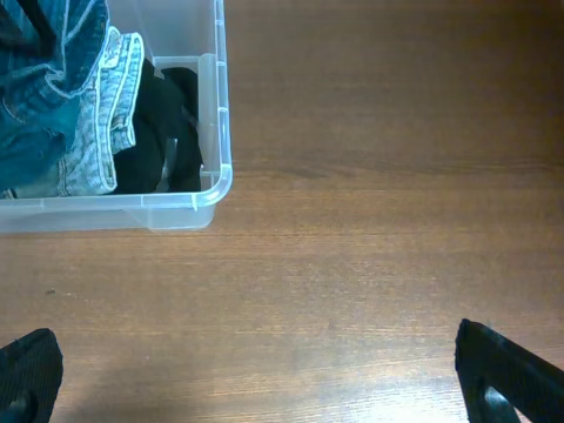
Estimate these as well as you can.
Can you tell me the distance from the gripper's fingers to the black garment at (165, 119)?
It measures 331 millimeters.
